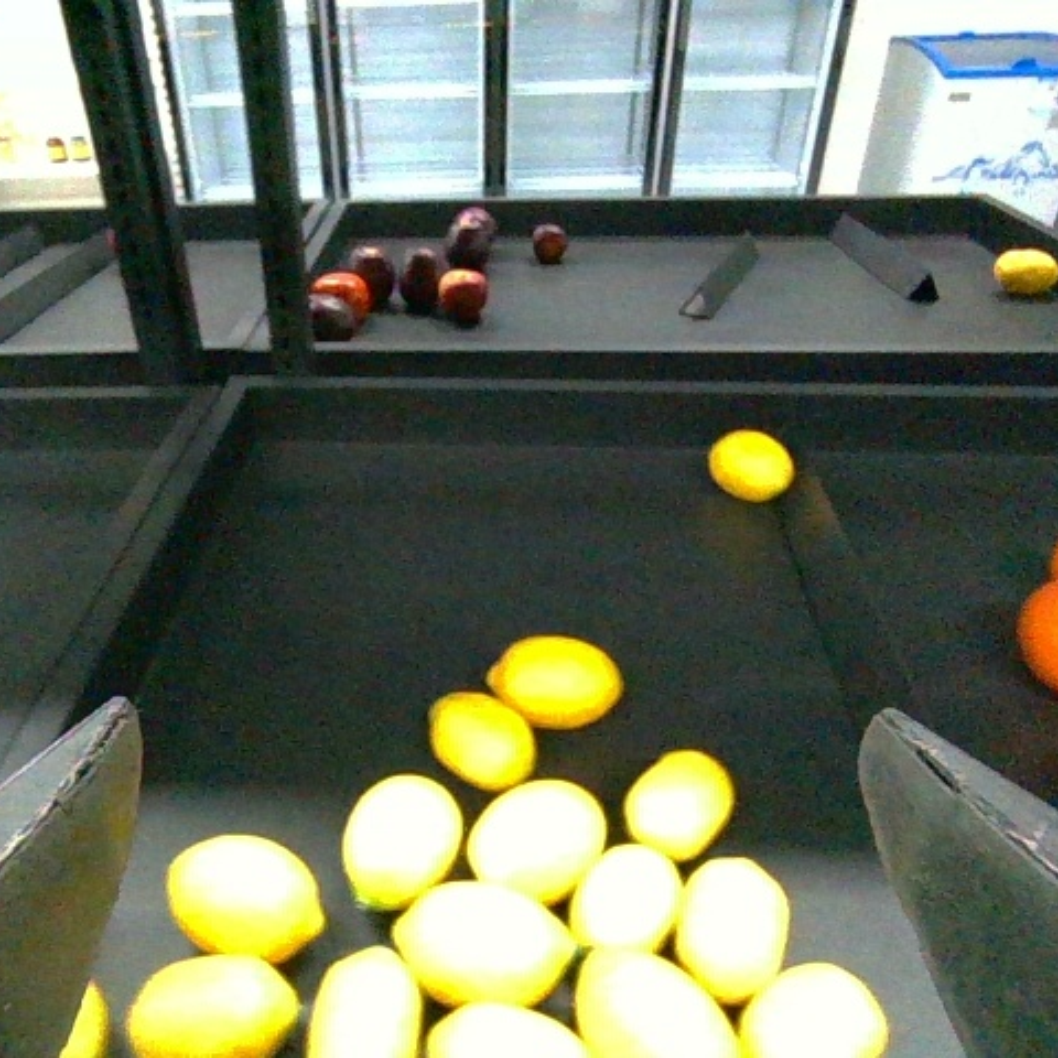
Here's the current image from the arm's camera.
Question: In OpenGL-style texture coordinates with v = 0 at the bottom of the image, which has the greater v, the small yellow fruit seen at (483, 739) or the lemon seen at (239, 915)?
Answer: the small yellow fruit

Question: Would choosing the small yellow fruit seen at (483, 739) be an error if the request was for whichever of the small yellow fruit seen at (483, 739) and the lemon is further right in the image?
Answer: no

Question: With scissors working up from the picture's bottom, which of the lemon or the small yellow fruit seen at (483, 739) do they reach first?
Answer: the lemon

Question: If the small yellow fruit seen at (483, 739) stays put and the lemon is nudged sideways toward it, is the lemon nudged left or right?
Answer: right

